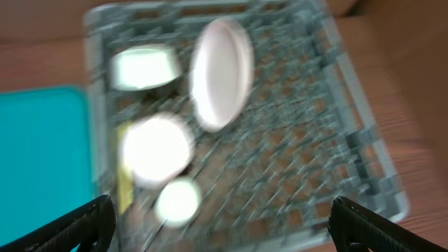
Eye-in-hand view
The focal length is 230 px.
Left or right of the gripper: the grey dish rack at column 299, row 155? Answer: right
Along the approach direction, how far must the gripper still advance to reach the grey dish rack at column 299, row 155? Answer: 0.338 meters
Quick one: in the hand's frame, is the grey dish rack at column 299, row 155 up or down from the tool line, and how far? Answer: down by 0.185 meters
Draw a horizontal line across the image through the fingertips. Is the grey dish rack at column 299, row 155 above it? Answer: yes
